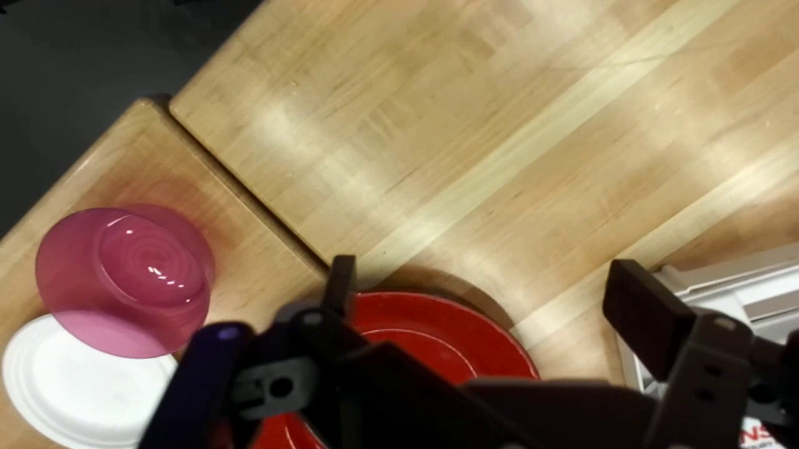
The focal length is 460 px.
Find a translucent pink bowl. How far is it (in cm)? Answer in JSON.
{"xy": [123, 257], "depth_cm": 35.7}
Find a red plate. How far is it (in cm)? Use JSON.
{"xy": [442, 332], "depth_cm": 37.3}
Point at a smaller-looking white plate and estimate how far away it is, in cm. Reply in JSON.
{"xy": [84, 391], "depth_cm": 40.1}
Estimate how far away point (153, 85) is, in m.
1.257
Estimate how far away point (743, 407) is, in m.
0.081
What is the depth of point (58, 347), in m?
0.382
